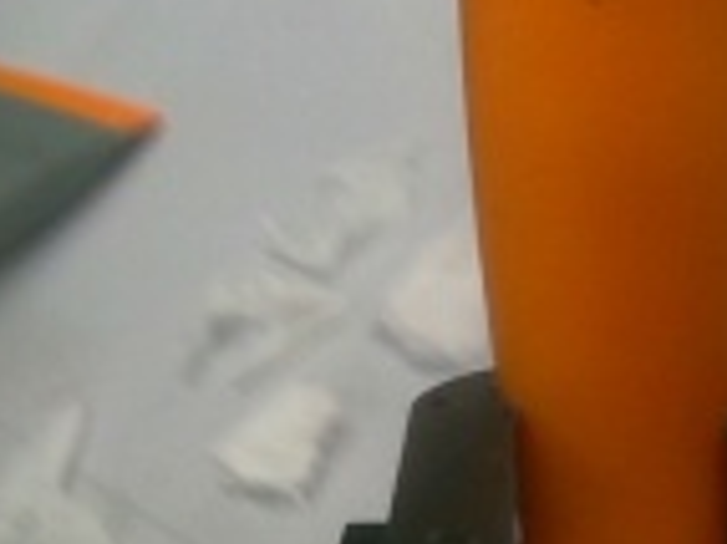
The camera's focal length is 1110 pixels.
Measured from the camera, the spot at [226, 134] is 45 centimeters away.
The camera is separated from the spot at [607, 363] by 9 centimeters.
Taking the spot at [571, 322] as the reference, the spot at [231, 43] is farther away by 41 centimeters.
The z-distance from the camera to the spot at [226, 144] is 45 centimeters.
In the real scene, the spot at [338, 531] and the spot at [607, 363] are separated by 22 centimeters, point to point.
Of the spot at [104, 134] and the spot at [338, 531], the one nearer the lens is the spot at [338, 531].
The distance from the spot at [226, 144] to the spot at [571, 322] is 37 centimeters.
